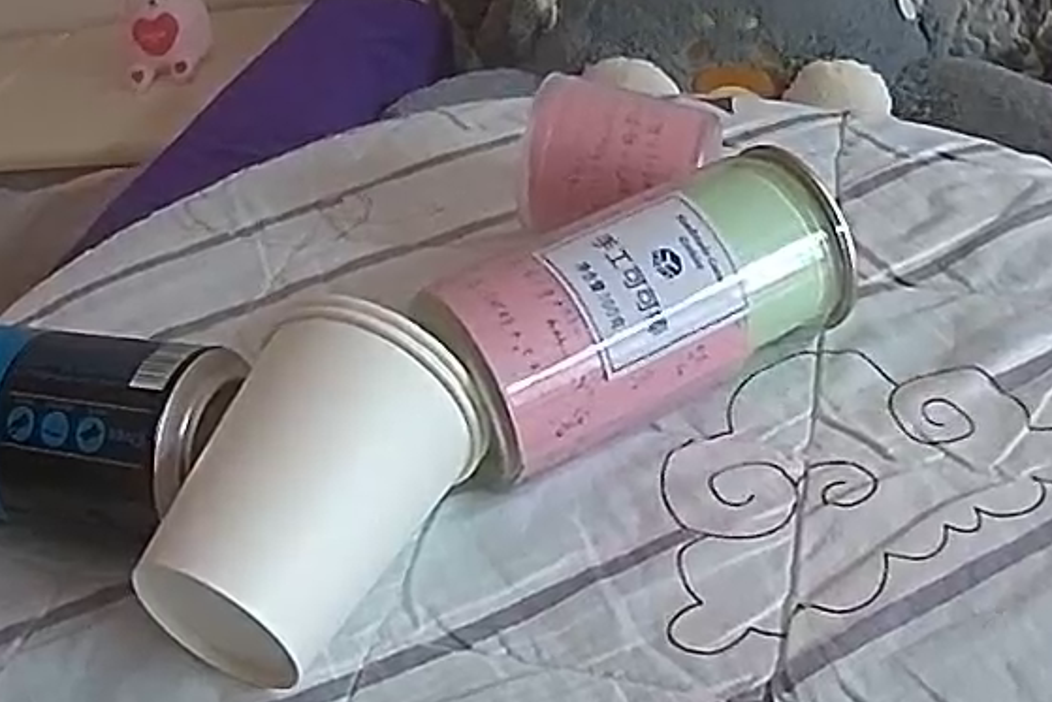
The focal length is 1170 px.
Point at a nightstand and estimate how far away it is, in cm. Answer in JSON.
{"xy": [23, 104], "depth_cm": 137.8}
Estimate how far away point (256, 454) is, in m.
0.304
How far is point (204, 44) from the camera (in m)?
1.338
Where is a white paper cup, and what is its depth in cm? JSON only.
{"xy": [358, 418], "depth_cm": 31.1}
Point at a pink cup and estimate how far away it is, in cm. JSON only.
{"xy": [597, 147], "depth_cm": 42.4}
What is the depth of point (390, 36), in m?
1.063
